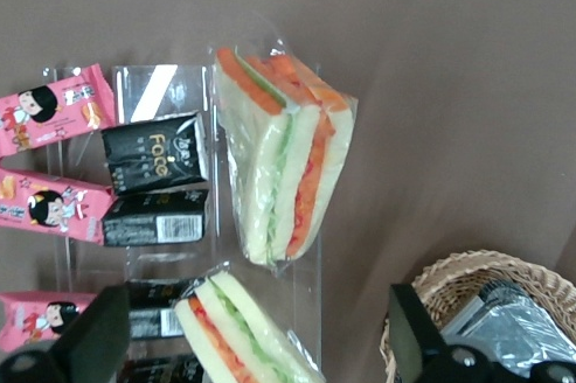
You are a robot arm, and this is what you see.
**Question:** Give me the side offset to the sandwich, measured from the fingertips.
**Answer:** Right by 6 mm.

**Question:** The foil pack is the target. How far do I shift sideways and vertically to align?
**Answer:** Right by 226 mm; down by 158 mm.

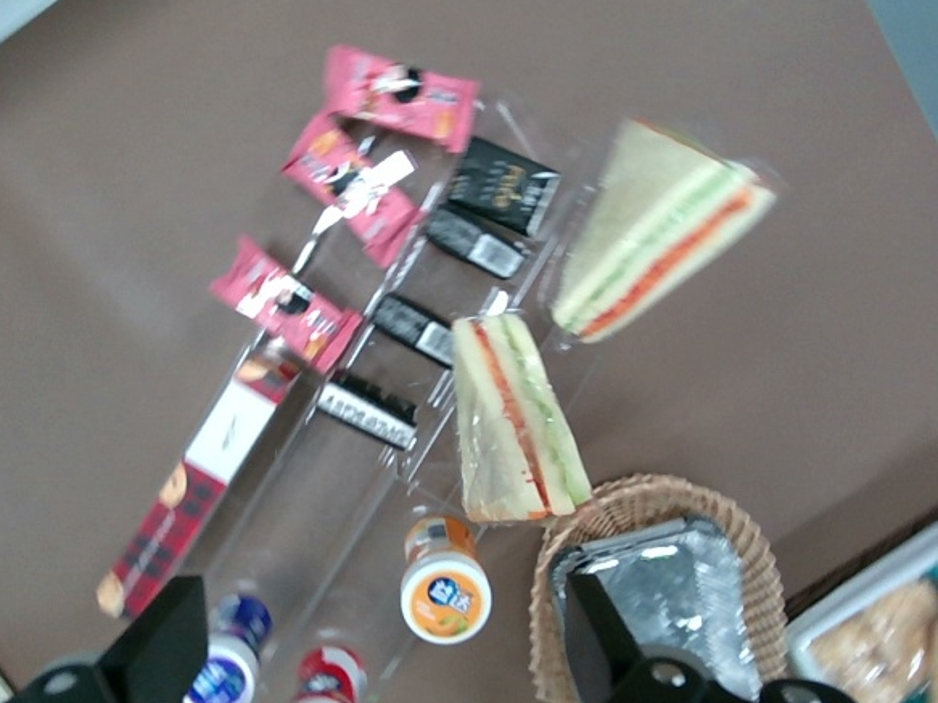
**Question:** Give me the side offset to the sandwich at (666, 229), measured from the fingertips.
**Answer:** Right by 144 mm.

